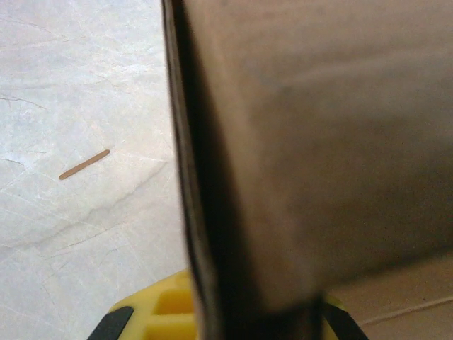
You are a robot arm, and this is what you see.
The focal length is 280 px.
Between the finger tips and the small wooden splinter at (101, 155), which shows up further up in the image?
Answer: the small wooden splinter at (101, 155)
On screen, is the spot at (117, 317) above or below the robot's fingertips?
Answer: below
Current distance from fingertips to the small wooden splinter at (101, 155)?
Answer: 6.2 inches
